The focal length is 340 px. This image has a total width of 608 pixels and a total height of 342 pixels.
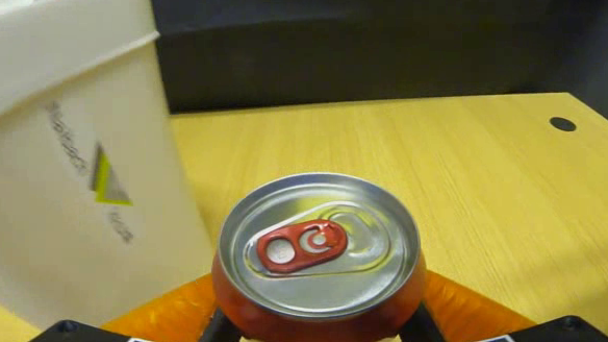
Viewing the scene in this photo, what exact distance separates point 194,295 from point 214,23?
0.41 meters

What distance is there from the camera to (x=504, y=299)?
0.24m

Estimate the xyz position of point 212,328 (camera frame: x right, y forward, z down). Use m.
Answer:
(-0.031, 0.098, 0.061)

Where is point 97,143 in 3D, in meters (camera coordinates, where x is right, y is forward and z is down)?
(-0.107, 0.147, -0.013)

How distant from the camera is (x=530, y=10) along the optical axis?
399 mm

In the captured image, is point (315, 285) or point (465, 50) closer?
point (315, 285)

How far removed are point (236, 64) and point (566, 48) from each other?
59.8 cm

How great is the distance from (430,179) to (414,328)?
0.31 m

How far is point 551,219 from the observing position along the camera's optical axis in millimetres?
294

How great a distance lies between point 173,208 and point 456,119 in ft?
1.44

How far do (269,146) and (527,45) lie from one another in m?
0.49

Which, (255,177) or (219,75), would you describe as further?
(219,75)

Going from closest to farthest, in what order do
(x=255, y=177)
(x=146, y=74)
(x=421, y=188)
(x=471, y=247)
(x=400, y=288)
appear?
(x=400, y=288) → (x=146, y=74) → (x=471, y=247) → (x=421, y=188) → (x=255, y=177)

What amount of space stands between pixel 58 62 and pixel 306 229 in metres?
0.13

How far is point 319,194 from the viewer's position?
108mm

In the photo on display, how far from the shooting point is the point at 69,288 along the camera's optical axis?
139mm

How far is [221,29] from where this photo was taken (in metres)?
0.42

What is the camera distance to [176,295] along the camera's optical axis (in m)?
0.12

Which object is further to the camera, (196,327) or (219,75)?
(219,75)

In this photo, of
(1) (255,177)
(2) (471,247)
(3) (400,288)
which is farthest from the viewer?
(1) (255,177)

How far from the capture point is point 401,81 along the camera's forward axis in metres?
0.51

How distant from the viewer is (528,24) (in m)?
0.42

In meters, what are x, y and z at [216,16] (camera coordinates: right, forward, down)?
(-0.126, 0.401, -0.237)
